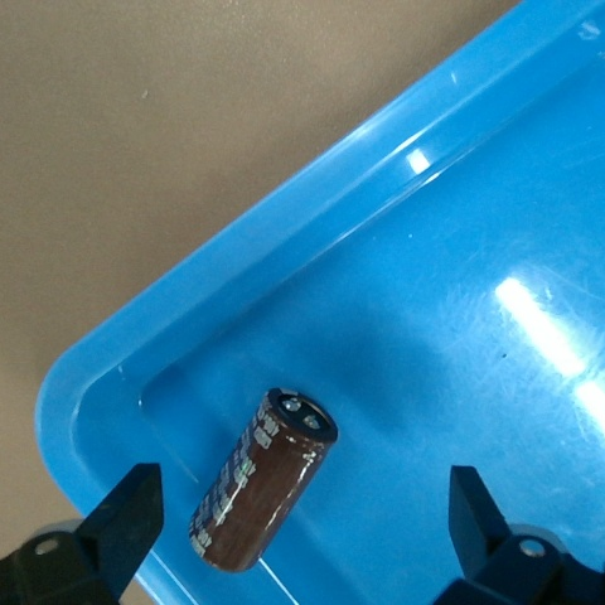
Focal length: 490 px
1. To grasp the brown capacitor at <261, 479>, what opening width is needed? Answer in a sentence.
It measures about 1.1 in.
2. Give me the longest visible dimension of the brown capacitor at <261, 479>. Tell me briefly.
About 2.6 in, I think.
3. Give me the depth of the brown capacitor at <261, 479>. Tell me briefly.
Maybe 6.3 in.
